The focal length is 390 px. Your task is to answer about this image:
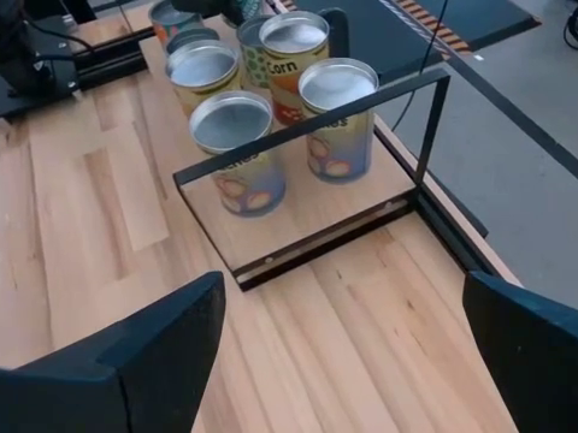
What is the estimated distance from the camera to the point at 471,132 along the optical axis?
154.7 cm

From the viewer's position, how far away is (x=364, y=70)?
13.50 inches

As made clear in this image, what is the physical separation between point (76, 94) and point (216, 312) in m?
0.592

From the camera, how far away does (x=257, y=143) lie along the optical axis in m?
0.254

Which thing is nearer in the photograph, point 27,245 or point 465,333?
point 465,333

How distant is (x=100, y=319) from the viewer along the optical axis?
39.8 cm

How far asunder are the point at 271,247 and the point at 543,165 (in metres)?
1.458

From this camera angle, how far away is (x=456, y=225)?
38.7 cm

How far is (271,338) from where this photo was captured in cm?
36.7

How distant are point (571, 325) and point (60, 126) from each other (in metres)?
0.630

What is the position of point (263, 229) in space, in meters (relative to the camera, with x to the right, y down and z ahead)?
(-0.024, 0.012, 0.379)

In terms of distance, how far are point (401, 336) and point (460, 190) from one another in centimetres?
119.5

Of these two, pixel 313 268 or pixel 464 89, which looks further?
pixel 464 89

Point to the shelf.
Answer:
[306,235]

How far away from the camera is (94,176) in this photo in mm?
504

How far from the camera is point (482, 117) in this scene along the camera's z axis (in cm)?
158.3

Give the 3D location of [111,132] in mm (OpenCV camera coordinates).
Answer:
(-239, -113, 544)

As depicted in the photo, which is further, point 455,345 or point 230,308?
point 230,308
